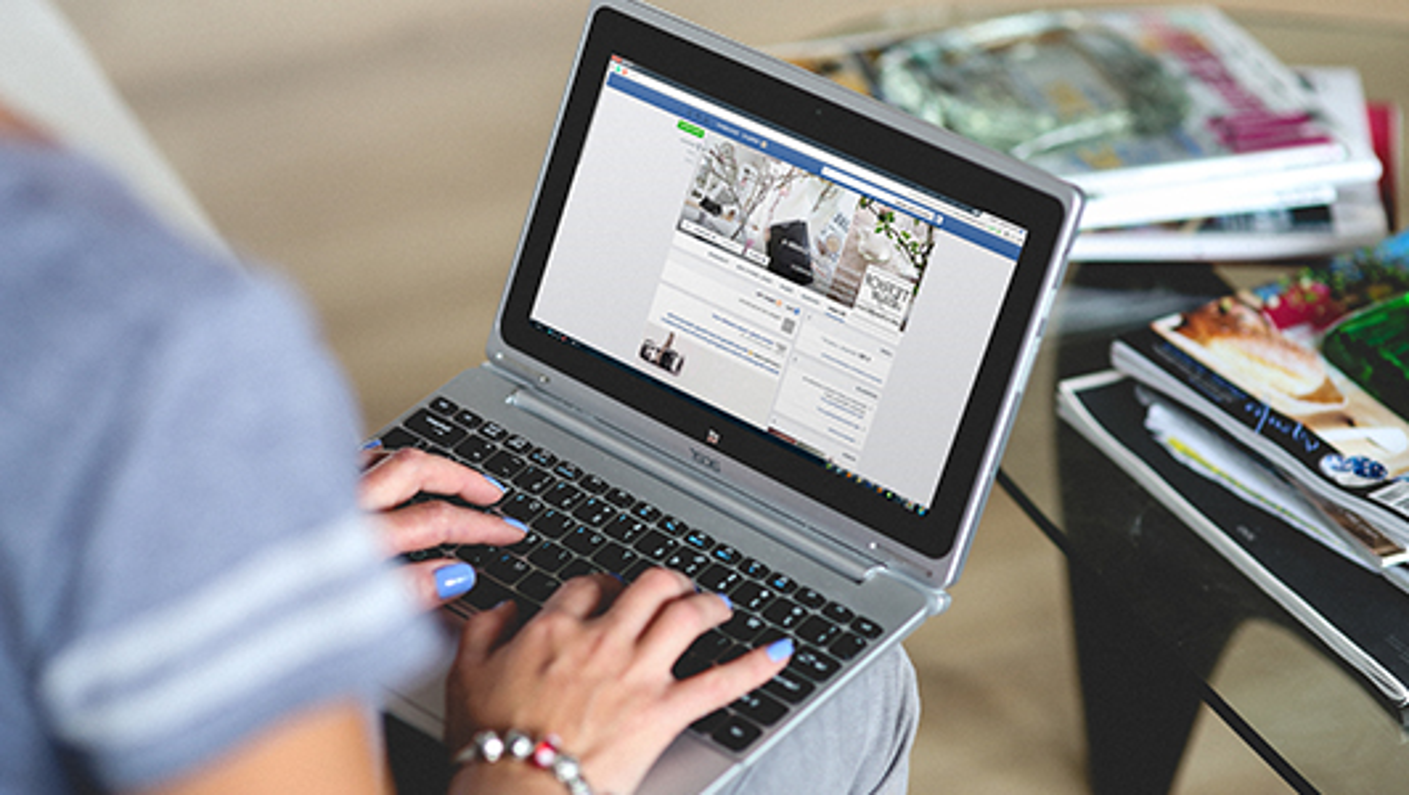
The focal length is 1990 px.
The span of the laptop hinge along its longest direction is 192mm.
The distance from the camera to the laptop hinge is 968mm.
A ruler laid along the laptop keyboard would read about 233mm.
